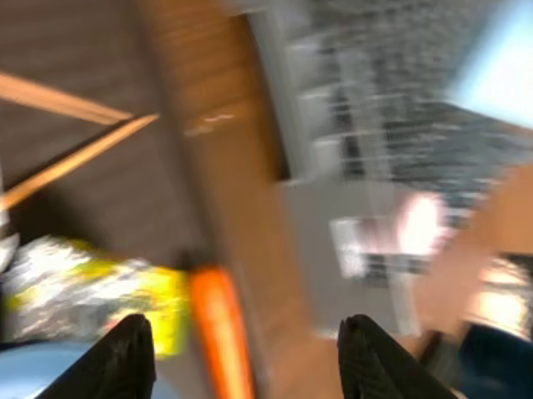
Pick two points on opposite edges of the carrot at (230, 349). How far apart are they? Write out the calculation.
Actual span ≈ 3.2 cm
Edge pixels: (206, 355), (247, 345)
Span in the image = √((247 − 206)² + (355 − 345)²) = 42 px
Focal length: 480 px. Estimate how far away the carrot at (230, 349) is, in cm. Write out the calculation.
Distance from the camera = focal length × actual span / span in the image = 480 × 3.2 / 42 = 36.6 cm
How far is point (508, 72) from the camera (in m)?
0.26
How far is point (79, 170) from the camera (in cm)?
29.5
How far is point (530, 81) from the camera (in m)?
0.26
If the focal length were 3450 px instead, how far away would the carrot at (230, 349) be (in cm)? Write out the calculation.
Distance from the camera = focal length × actual span / span in the image = 3450 × 3.2 / 42 = 262.9 cm
